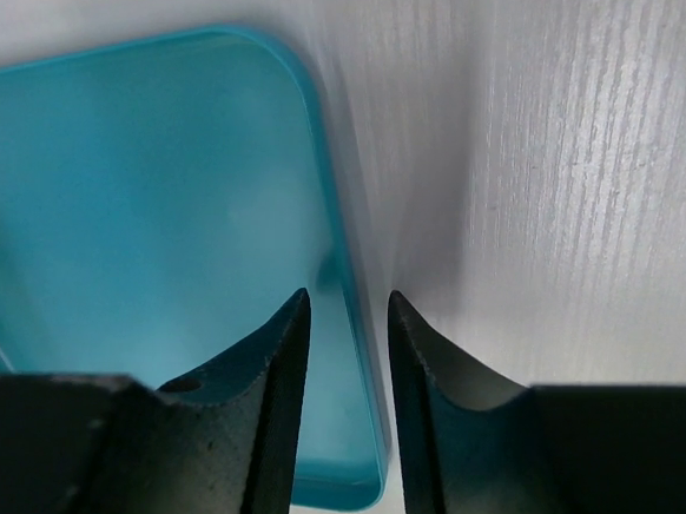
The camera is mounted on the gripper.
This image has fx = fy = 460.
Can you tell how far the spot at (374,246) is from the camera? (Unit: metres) About 0.14 m
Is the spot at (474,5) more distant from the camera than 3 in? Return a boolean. True
